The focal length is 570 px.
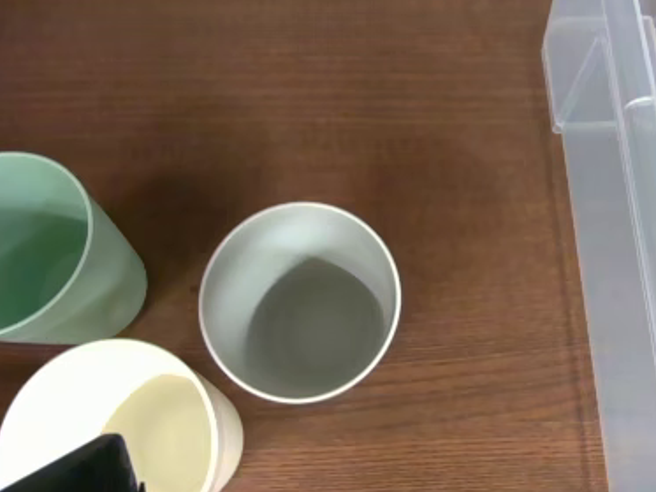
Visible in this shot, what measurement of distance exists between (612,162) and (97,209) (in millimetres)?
221

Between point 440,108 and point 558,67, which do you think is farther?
point 440,108

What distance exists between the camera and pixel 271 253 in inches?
10.35

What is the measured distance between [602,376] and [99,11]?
0.372m

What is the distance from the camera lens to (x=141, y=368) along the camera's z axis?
250 mm

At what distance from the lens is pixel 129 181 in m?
0.344

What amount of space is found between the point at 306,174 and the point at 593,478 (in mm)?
221

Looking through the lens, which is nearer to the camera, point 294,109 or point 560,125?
point 560,125

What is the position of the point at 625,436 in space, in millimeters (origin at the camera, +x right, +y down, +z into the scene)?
(130, 84, 232)

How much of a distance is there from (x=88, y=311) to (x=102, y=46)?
0.638 feet

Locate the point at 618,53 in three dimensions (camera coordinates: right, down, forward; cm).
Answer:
(10.2, -6.8, 18.9)

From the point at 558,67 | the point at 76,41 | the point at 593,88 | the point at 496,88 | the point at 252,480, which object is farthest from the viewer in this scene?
the point at 76,41

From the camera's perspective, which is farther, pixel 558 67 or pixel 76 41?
pixel 76 41

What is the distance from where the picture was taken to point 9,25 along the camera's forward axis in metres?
0.390

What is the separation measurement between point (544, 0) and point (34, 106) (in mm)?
320

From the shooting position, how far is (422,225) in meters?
0.314

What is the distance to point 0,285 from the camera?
297 millimetres

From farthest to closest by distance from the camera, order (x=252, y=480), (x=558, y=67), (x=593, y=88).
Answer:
(x=558, y=67) → (x=252, y=480) → (x=593, y=88)

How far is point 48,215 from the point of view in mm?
298

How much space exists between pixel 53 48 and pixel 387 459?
317mm

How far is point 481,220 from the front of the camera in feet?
1.021

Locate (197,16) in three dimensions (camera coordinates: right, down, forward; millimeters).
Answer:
(-80, -144, 378)

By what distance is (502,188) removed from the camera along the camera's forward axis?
31.6cm
